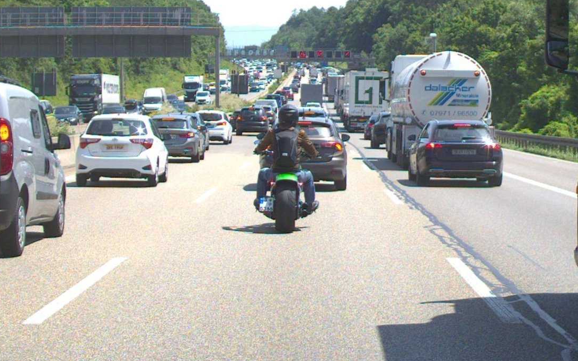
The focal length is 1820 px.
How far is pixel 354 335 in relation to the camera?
12.8 metres

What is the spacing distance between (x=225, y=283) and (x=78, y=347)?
4506mm

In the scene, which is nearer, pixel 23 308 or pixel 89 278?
pixel 23 308

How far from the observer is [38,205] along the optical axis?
19.3m

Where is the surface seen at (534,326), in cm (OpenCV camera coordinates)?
(178, 105, 1314)

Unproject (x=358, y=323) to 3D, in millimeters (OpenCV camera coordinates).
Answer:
(505, 1035, 13258)

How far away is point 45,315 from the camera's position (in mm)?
13688

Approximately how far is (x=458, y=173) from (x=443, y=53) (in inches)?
446

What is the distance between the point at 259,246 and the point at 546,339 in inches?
327

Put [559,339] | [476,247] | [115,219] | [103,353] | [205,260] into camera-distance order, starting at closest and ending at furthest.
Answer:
1. [103,353]
2. [559,339]
3. [205,260]
4. [476,247]
5. [115,219]

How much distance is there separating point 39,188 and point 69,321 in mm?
6040

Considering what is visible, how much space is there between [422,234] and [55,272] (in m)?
6.83

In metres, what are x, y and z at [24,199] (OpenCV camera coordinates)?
(-2.69, 0.19, 18.48)

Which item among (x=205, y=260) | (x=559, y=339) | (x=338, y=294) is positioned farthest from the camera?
(x=205, y=260)

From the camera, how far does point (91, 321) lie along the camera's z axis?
43.6 ft

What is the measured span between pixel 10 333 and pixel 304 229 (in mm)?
10538

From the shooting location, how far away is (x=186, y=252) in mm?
19615

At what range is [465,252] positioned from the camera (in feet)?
65.9

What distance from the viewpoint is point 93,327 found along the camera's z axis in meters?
13.0

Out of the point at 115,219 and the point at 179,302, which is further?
the point at 115,219

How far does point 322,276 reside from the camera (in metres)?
17.0

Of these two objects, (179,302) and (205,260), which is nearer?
(179,302)

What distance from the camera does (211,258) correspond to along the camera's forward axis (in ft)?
62.1
